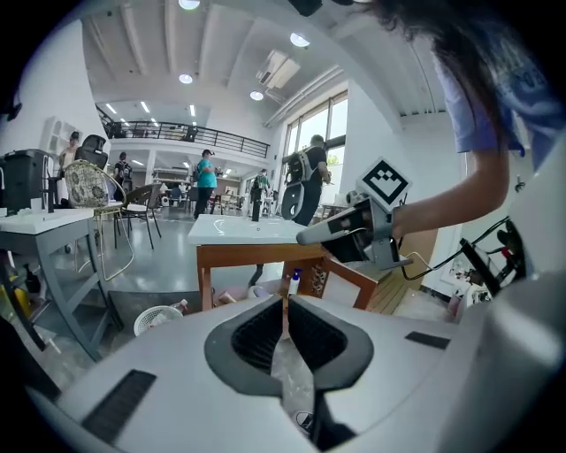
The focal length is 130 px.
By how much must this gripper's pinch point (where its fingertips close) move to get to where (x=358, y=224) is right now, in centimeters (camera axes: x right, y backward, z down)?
(10.0, -7.2, -6.1)

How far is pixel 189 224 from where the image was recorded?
2.327m

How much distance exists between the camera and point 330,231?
0.194 m

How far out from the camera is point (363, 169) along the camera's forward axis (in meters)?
2.300

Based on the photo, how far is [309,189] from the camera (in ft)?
4.850

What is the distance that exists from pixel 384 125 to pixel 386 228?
3.131m

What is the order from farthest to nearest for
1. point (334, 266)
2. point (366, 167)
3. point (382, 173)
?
1. point (366, 167)
2. point (334, 266)
3. point (382, 173)

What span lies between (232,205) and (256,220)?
15.835ft

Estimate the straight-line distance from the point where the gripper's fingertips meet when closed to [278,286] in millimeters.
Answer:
702

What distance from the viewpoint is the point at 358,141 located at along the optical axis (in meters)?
2.325

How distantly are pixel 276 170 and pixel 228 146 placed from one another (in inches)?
95.77

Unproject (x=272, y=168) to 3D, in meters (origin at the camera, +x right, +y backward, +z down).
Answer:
(-0.541, -5.642, -2.708)

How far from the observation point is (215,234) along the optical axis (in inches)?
14.64

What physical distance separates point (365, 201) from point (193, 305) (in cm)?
85.4

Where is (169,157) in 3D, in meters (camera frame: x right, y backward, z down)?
(-4.885, -4.208, -3.020)

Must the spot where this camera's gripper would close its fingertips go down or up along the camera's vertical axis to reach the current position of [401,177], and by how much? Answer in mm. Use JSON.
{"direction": "up", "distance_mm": 128}

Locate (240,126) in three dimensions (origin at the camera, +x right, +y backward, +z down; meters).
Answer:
(-1.975, -4.980, -4.644)

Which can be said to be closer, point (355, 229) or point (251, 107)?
point (355, 229)

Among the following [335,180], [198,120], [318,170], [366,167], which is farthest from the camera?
[198,120]

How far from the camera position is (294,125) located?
4848 mm

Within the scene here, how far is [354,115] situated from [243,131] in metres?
4.839

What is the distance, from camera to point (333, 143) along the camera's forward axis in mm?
3197

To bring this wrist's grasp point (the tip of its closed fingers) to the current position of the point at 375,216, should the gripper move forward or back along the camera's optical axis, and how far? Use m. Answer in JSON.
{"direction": "forward", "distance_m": 0.048}

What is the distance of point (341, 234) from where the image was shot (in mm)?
188

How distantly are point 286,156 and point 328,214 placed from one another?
3.866 meters

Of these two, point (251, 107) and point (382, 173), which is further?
point (251, 107)
